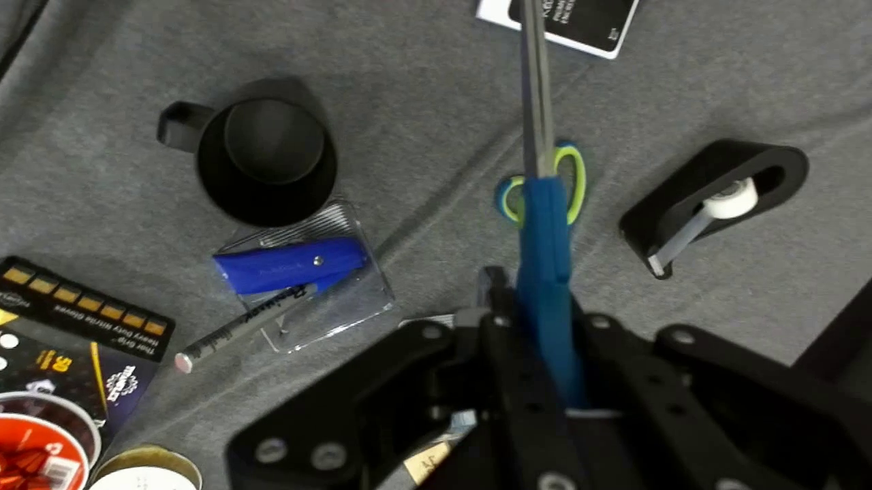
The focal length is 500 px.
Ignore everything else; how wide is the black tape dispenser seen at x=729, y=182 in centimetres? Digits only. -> 7.2
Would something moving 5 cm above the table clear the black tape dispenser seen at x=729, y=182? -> No
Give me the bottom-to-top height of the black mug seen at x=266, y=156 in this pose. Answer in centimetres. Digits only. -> 9.6
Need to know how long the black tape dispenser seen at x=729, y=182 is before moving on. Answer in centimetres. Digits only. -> 15.7
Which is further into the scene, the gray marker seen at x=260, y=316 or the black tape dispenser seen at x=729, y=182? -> black tape dispenser
